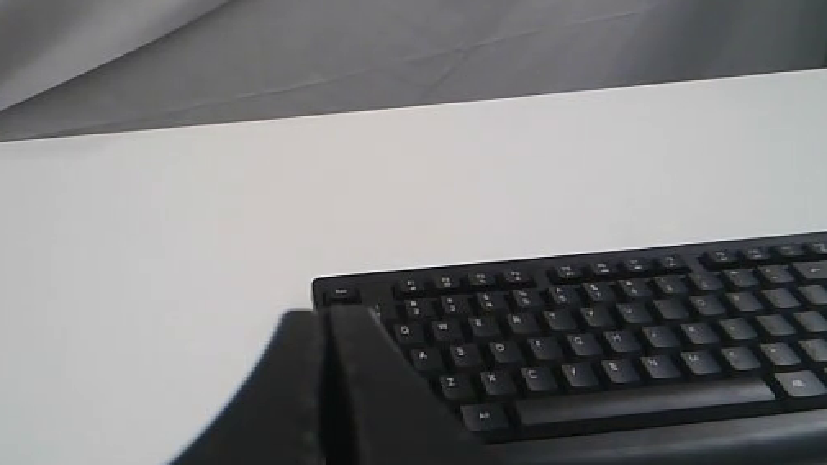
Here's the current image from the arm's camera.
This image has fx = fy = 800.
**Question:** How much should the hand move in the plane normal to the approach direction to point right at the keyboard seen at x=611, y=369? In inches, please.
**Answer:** Move the gripper 5.0 in to the right and 5.1 in down.

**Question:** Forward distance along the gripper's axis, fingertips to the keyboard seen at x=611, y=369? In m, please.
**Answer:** 0.204 m or so.

